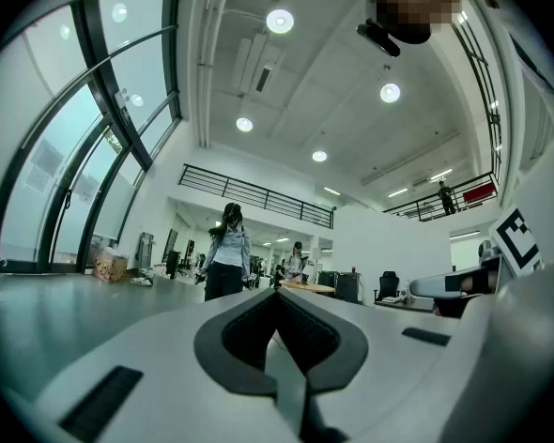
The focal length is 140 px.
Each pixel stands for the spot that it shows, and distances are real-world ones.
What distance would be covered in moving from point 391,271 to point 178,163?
7.229 m

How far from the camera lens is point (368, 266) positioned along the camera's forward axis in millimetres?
4022

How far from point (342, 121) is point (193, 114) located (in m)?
5.109

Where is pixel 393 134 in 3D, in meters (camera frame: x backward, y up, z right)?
(-4.121, 3.384, 4.566)

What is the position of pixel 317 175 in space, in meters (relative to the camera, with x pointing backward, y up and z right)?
(-6.212, 2.127, 1.867)

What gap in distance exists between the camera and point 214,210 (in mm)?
4534

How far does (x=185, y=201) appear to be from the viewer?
162.33 inches

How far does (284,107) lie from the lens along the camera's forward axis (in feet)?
13.878

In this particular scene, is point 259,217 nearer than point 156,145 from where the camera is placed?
No

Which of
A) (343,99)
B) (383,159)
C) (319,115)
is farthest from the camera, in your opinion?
(383,159)

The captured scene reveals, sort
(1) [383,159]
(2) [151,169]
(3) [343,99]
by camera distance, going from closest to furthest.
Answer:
(2) [151,169] → (3) [343,99] → (1) [383,159]

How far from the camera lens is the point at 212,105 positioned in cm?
415.5

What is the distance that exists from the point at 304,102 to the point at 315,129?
3.930 ft

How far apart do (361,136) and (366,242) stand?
13.553 ft

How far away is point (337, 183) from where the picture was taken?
6.526 meters

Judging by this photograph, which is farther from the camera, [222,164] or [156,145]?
[222,164]

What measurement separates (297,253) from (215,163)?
4329 mm

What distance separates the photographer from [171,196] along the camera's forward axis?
3.935m

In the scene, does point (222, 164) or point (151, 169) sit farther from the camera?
point (222, 164)

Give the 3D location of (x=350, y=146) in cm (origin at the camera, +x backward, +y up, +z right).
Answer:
(-529.8, 319.2, 315.4)

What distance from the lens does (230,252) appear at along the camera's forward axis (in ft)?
4.976

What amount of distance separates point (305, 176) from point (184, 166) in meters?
4.871

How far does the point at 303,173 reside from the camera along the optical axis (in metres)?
5.935
